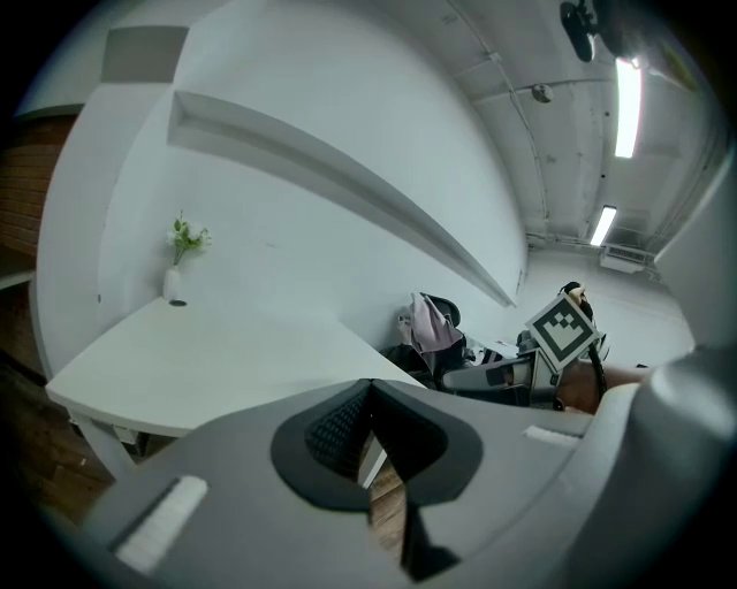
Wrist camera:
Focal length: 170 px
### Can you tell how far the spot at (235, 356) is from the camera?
roughly 13 inches

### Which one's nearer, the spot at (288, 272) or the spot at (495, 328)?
the spot at (288, 272)

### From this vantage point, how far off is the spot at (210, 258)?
roughly 20 inches

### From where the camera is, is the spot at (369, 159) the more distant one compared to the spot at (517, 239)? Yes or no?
no

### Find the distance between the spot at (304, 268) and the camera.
roughly 29 inches

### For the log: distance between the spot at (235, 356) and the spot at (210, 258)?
roughly 17 inches

